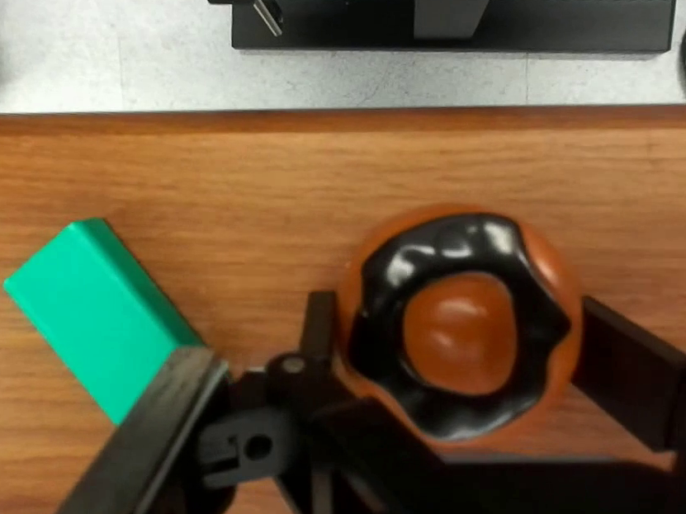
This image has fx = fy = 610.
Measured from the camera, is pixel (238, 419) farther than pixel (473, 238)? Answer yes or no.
no
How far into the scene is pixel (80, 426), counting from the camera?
about 7.4 inches
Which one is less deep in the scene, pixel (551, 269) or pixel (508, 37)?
pixel (551, 269)
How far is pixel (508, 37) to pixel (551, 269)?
about 31.3 inches
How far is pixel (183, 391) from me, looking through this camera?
about 4.3 inches
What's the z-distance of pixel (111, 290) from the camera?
about 6.5 inches
